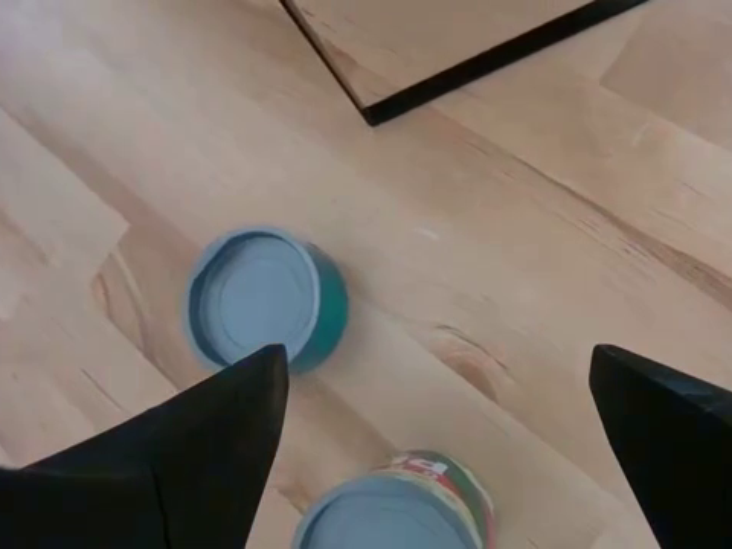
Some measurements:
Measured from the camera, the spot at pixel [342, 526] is 16.1 centimeters away.
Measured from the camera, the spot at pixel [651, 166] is 19.8 centimeters away.
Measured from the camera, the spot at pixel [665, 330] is 18.6 centimeters away.
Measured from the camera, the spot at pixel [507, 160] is 21.9 centimeters away.
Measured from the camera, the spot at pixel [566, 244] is 20.4 centimeters away.
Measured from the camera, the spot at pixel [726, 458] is 6.5 centimeters away.
